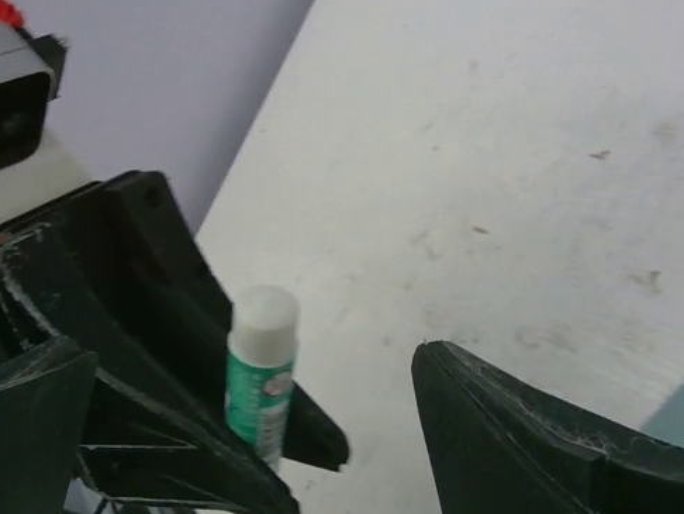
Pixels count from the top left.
**Need depth of the glue stick from the camera. Report lengths in centimeters. A rough figure will do. Leave out the unit.**
16

**Tell me the width of the glue stick in the real world. Report lengths in centimeters. A rough figure will do. Leave out the unit.**
2

